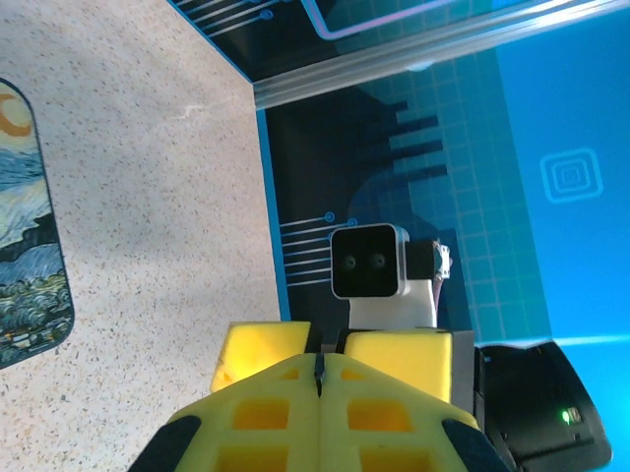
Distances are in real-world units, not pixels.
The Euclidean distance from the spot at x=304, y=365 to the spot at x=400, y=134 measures 25.0 inches.
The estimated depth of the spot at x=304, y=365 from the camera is 3.2 inches.
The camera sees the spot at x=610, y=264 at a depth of 21.8 inches.
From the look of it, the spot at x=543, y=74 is 23.7 inches from the camera.
